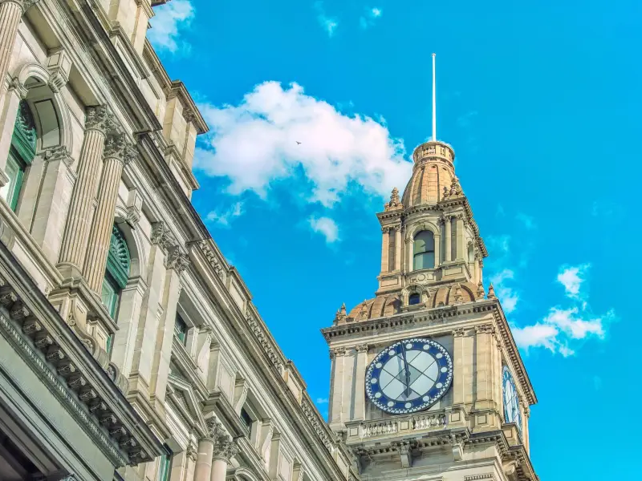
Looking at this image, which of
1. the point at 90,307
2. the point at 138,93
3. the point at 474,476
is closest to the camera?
the point at 90,307

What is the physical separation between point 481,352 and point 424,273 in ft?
23.0

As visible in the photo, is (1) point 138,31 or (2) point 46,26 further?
(1) point 138,31

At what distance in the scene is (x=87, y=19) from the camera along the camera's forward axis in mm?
30953

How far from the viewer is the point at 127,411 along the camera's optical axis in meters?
26.0

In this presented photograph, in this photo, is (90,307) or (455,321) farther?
(455,321)

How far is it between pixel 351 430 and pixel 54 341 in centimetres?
3159

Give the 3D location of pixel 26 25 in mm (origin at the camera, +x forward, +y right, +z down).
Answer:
(29365, -6457, -4718)

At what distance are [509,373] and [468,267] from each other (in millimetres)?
5582

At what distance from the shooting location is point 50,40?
29947mm

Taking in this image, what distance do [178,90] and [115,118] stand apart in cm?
609

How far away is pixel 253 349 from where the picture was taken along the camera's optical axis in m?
41.2

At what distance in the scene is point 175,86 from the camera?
37746 millimetres

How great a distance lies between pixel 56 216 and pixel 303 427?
17675 millimetres

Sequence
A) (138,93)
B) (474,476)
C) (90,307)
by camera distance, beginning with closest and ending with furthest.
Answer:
(90,307) < (138,93) < (474,476)

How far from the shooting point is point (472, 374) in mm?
55464

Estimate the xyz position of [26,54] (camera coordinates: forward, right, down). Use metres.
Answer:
(29.08, -6.40, -4.05)

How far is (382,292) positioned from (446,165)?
10044 millimetres

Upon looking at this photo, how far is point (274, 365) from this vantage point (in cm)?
4264

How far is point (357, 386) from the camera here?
57047 mm

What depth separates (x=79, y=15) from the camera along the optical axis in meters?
30.7

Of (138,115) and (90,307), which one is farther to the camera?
(138,115)

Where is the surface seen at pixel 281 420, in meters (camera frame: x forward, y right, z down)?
(42.96, -1.27, 5.76)
